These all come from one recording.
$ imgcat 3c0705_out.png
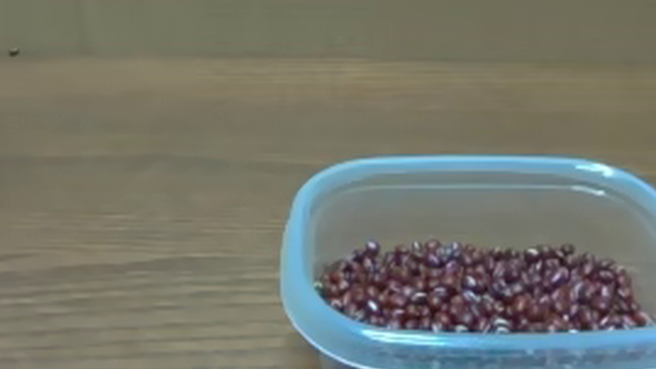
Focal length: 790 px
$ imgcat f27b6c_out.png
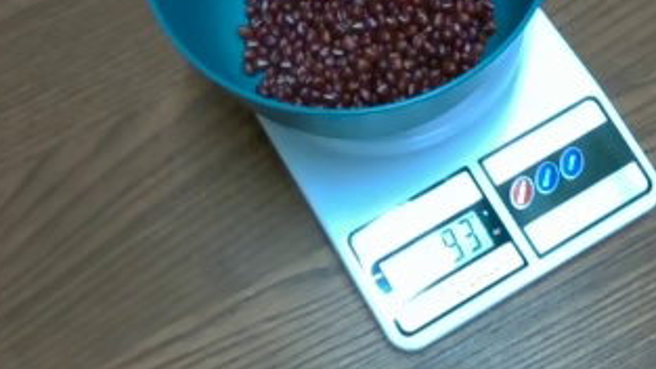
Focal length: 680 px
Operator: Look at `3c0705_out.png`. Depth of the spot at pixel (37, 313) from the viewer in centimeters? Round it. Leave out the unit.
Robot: 38
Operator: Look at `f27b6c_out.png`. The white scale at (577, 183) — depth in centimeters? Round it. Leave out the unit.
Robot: 32
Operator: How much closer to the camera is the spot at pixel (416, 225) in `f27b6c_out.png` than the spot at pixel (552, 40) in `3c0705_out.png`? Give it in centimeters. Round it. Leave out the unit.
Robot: 29
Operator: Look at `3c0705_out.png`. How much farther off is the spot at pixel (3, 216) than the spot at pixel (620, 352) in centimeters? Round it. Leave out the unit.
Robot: 18
